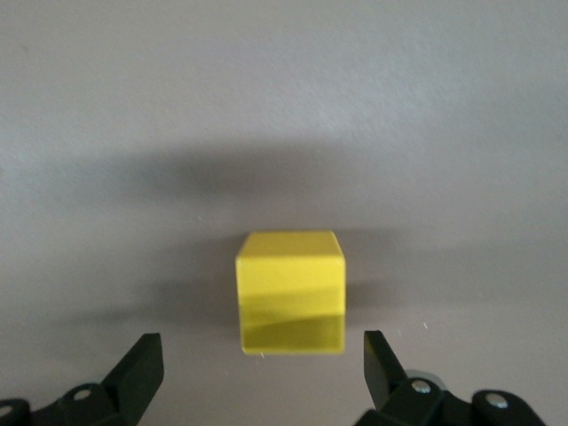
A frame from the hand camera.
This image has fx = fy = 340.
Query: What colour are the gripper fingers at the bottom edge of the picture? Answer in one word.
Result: Black
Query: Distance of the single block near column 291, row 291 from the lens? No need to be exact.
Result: about 17 cm
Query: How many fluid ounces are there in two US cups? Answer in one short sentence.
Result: Two US cups hold 16 fluid ounces.
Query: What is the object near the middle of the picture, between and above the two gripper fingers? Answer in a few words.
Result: A yellow block
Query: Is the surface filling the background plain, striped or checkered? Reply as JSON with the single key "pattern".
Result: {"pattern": "plain"}
